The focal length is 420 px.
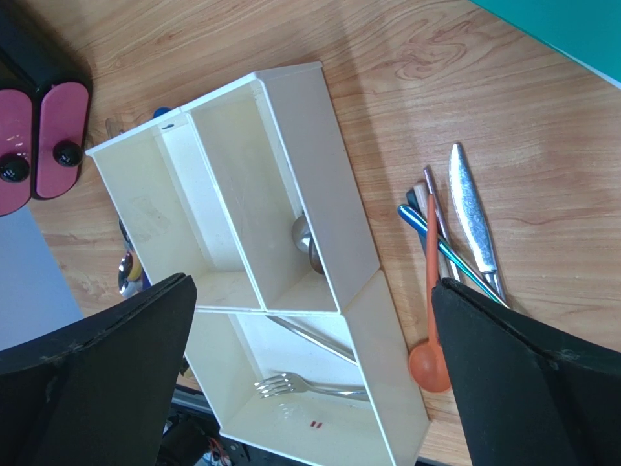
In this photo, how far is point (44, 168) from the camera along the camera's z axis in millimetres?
485

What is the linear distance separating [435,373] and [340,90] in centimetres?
23.9

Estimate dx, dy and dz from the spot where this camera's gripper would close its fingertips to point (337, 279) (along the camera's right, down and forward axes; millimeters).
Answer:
(18, 16, 138)

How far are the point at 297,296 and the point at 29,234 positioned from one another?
64.0 centimetres

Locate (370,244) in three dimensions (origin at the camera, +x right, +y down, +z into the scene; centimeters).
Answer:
(4.8, 0.9, 32.7)

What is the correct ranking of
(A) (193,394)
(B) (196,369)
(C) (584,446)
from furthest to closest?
(A) (193,394) → (B) (196,369) → (C) (584,446)

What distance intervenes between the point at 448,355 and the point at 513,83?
7.19 inches

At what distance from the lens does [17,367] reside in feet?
0.216

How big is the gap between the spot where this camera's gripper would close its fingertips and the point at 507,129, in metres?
0.176

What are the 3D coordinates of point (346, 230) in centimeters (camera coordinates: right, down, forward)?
(2.6, -0.2, 30.2)

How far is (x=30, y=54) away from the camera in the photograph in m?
0.418

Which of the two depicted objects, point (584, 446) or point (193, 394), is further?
point (193, 394)

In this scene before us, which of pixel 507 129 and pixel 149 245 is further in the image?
pixel 149 245

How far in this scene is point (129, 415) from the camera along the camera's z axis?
0.325ft

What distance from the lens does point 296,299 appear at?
329 millimetres

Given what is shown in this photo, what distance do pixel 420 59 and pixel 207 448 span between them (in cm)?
63.1

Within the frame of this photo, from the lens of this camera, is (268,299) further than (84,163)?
No

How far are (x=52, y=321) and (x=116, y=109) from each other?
506 mm

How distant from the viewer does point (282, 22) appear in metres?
0.303

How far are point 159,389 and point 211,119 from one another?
0.226 m

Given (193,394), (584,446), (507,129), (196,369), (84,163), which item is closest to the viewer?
(584,446)

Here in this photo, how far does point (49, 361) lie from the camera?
7.2cm

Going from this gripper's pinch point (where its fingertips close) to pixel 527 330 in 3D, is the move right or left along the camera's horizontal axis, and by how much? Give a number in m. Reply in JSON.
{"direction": "right", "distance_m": 0.047}

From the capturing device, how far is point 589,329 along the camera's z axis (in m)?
0.273

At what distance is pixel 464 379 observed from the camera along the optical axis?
0.116m

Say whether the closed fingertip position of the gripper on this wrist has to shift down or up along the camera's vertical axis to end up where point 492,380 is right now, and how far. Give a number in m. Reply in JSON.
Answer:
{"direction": "down", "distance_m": 0.018}

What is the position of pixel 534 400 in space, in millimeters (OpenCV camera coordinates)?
(43, 32, 78)
